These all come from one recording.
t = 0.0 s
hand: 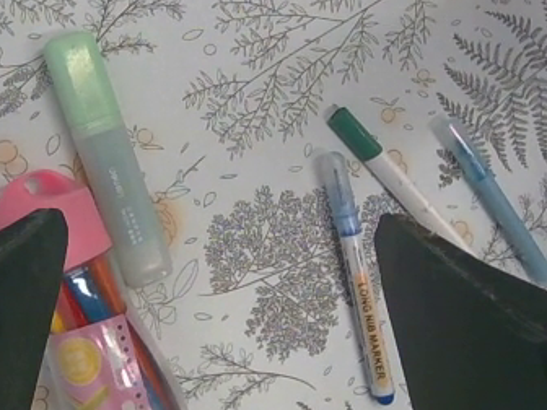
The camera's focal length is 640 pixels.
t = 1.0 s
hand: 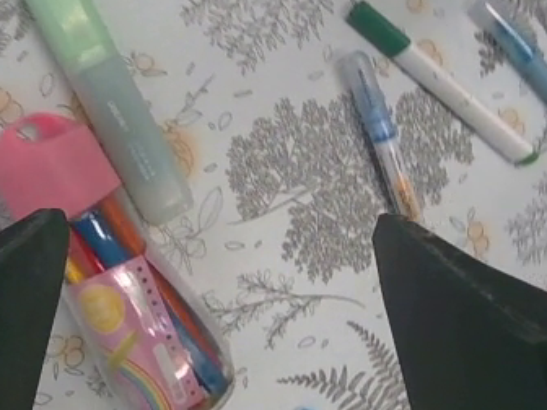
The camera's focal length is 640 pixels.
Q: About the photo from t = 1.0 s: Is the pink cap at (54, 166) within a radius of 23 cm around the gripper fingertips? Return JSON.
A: {"answer": true}
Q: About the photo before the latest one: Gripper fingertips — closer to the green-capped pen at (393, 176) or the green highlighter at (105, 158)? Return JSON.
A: {"answer": "green highlighter"}
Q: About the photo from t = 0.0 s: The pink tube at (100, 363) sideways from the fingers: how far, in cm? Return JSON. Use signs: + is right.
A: {"right_cm": -4.8}
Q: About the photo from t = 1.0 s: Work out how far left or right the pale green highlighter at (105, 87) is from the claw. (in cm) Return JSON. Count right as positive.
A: {"right_cm": -4.8}
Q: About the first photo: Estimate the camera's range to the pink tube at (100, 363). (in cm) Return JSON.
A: {"answer_cm": 25.0}
